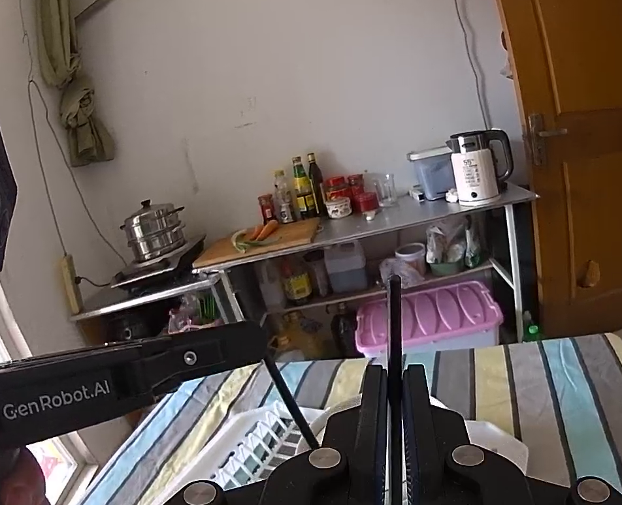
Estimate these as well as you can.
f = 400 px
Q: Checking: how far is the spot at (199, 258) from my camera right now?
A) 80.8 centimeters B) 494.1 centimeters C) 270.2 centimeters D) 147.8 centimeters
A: D
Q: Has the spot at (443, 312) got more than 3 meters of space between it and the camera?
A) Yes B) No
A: B
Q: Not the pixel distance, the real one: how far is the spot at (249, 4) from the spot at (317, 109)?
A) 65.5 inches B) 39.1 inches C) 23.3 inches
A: C
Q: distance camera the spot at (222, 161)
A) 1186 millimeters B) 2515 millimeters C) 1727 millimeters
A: C
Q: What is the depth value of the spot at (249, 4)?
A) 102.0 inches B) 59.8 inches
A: B
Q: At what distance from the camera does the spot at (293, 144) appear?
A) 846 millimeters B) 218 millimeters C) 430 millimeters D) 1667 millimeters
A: D
